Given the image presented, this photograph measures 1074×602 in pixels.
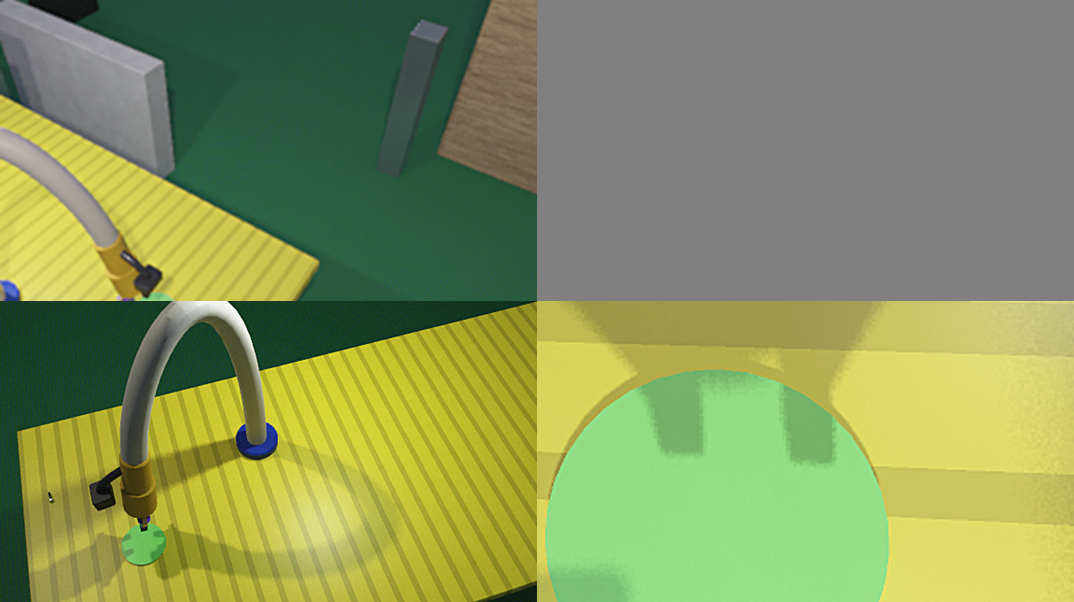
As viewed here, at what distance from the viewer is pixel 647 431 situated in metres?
0.155

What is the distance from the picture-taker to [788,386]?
158mm

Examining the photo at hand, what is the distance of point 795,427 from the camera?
0.154 metres

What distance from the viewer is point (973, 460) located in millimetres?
157

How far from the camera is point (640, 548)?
15.6cm

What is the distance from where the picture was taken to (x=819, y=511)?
154 millimetres

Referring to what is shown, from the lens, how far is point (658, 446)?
15.5 cm
